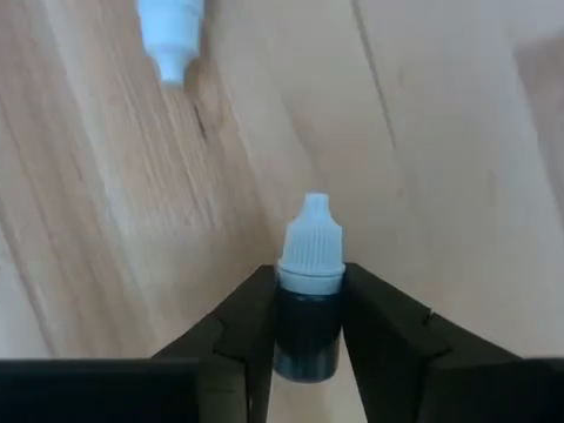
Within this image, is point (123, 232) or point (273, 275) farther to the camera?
point (123, 232)

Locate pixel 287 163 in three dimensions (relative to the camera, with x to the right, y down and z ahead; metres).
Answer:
(0.002, -0.015, 0.119)

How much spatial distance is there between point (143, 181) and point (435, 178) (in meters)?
0.091

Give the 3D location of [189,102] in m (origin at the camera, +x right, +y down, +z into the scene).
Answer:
(-0.029, -0.034, 0.118)

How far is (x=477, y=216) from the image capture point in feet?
0.397

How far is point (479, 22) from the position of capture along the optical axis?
120 millimetres

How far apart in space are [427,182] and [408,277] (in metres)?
0.031

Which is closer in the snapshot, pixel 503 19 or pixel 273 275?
pixel 273 275

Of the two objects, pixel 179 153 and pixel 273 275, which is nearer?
pixel 273 275

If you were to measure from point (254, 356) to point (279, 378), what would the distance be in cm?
6.4

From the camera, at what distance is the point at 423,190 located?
120 millimetres

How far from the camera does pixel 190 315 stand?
11.9 cm

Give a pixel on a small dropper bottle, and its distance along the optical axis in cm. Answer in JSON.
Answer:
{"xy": [308, 308], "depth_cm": 9.3}

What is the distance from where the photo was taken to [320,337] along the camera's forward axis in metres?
0.094

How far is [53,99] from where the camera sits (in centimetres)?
11.7

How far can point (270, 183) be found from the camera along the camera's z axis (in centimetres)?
11.9

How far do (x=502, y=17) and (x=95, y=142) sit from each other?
13.4 cm

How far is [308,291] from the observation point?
0.302 ft
